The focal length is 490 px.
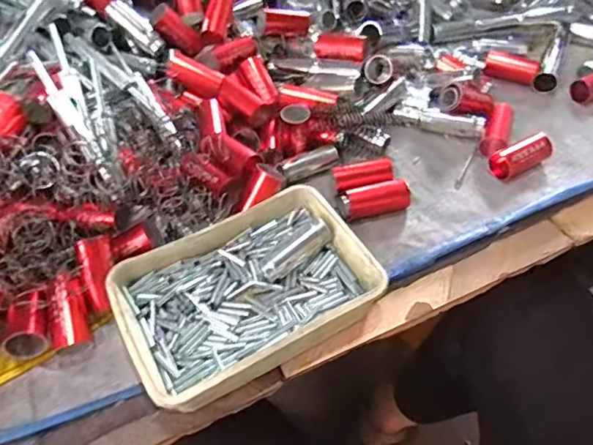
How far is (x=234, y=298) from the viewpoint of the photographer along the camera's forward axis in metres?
0.421

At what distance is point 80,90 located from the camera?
19.01 inches

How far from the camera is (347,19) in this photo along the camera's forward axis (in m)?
0.659

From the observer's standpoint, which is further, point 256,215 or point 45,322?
point 256,215

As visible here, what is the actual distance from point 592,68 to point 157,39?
0.528 meters

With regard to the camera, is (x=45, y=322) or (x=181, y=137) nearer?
(x=45, y=322)

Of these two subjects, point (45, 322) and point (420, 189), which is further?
point (420, 189)

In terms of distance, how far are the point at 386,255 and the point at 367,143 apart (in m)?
0.142

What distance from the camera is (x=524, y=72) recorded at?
1.989ft

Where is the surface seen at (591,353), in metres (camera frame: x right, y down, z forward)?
(0.285, 0.127, 0.469)

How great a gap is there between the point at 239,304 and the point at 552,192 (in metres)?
0.329

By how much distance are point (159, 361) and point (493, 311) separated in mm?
336

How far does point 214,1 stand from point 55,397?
1.504 feet

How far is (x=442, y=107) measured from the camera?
0.548 meters

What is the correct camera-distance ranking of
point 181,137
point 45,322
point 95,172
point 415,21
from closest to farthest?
point 45,322, point 95,172, point 181,137, point 415,21

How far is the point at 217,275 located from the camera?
0.436 m

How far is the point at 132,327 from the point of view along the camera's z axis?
380 millimetres

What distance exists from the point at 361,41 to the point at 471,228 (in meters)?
0.252

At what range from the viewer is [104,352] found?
15.81 inches

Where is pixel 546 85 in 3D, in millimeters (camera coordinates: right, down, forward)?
(307, -168, 596)

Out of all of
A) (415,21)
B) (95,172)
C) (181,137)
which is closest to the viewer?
(95,172)

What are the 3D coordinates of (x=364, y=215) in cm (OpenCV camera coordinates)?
(6.8, -0.7, 49.1)

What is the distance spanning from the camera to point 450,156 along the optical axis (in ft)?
1.773
